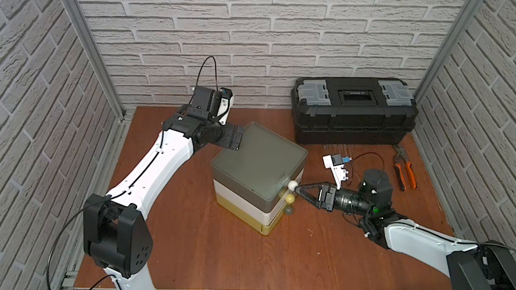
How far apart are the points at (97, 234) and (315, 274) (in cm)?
60.3
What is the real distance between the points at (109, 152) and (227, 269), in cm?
65.2
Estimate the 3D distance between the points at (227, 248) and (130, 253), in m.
0.461
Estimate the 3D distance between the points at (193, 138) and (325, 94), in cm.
60.7
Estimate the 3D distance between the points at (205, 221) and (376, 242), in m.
0.495
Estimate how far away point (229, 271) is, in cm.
84.5
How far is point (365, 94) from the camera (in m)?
1.052
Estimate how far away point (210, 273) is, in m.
0.844
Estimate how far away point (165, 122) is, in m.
0.604
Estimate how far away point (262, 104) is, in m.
1.238
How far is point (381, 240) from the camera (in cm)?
66.2
